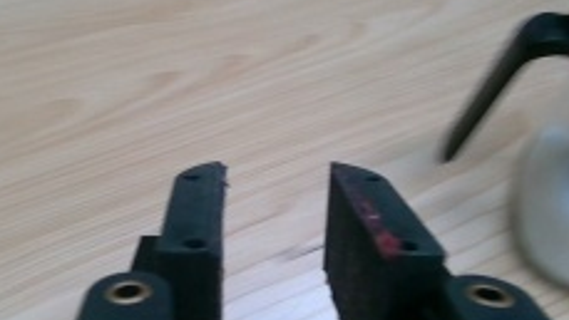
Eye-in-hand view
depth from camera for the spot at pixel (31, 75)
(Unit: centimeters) The spot at pixel (31, 75) sits about 23.6 centimeters away.
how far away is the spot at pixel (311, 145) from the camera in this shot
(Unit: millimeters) I'd estimate 229 millimeters.
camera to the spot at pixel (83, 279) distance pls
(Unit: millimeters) Estimated at 164 millimeters.
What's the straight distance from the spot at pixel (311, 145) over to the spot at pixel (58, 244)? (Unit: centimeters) About 10.9 centimeters apart.
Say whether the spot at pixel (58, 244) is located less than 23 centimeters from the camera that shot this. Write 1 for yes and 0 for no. 1
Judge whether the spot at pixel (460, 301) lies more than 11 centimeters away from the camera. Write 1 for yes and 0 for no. 0
